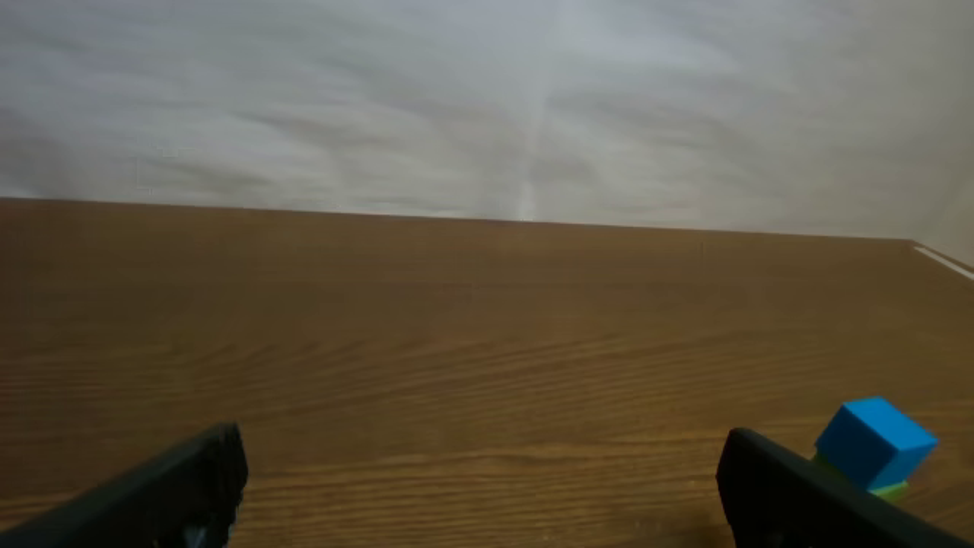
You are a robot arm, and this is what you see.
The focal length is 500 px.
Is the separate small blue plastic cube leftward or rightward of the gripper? right
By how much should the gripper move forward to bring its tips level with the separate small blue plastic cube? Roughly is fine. 12 cm
